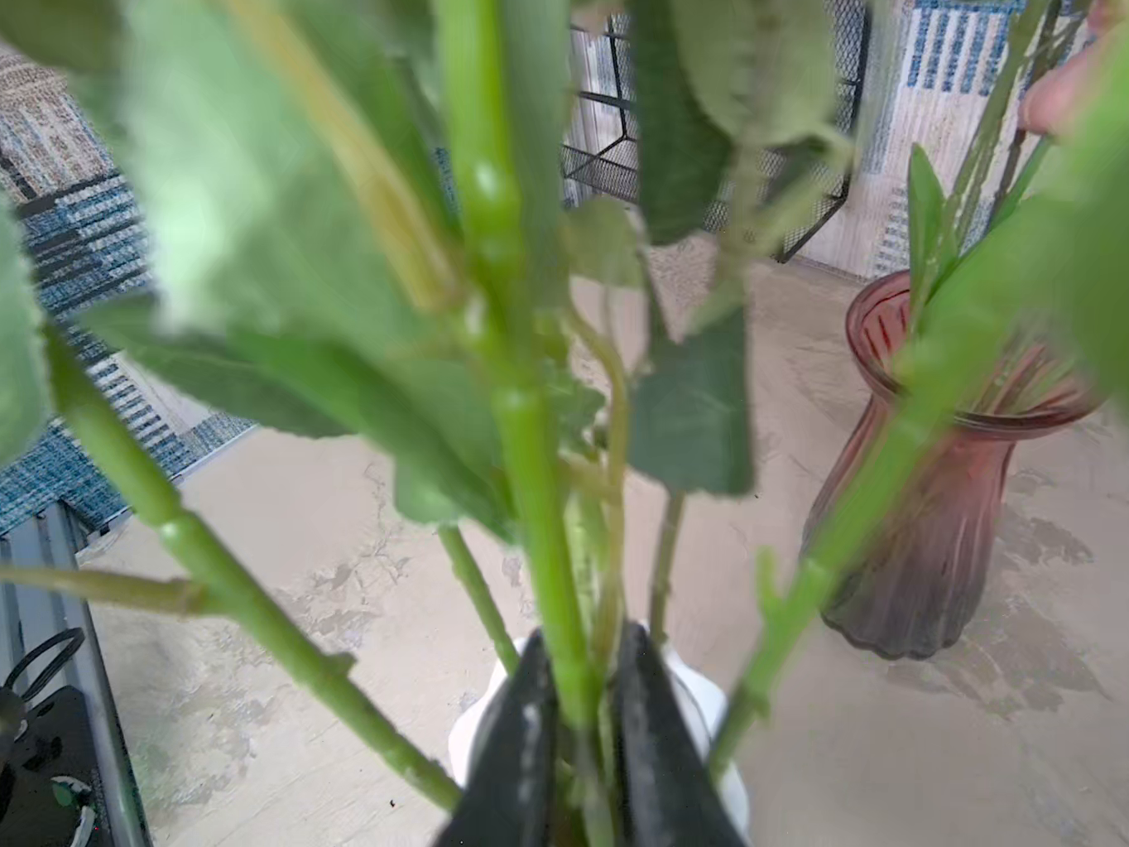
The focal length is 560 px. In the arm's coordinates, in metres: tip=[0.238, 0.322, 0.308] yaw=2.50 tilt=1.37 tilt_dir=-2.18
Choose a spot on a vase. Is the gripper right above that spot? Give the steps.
Vase: pixel (903, 606)
Going straight down, the gripper lands at: (581, 666)
Error right in the picture ≈ 0.150 m
Error up in the picture ≈ 0.116 m
Picture right, in the arm's axes = (cos(yaw), sin(yaw)) = (cos(2.50), sin(2.50)) = (-0.801, 0.598)
Picture up, in the arm's axes = (-sin(yaw), cos(yaw)) = (-0.598, -0.801)
Move = error right × picture right + error up × picture up = 0.150 × (-0.801, 0.598) + 0.116 × (-0.598, -0.801) = (-0.190, -0.003) m
Goal = tip + move = (0.238, 0.322) + (-0.190, -0.003) = (0.048, 0.319) m
Length of the move = √((-0.190)² + (-0.003)²) = 0.190 m
Lined up (within 0.02 m)? 0.190 ≥ 0.02, so no
